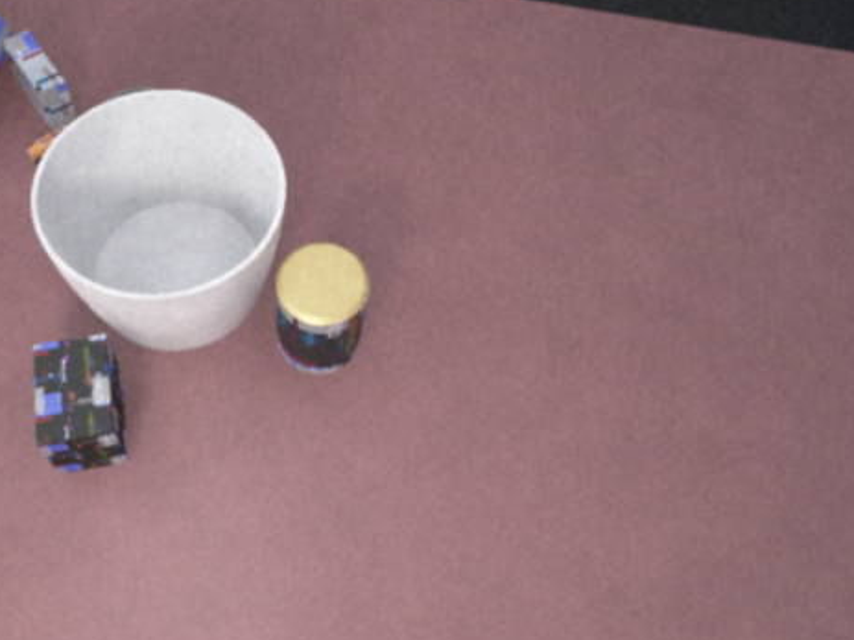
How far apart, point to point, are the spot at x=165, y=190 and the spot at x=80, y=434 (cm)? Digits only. 26.4
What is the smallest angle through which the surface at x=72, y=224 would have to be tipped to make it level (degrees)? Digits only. 81
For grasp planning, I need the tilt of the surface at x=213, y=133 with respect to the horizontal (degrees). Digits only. 84
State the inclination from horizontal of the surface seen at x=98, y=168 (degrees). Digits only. 82
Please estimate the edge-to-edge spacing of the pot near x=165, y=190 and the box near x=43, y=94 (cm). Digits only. 11.7
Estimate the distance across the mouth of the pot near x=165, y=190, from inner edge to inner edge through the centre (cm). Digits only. 18.9
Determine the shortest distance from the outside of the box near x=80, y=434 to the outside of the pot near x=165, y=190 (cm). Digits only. 1.3
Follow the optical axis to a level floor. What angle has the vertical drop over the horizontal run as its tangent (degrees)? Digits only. 63
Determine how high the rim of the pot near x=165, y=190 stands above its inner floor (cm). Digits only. 13.8
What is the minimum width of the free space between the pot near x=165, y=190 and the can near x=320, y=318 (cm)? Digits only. 1.1
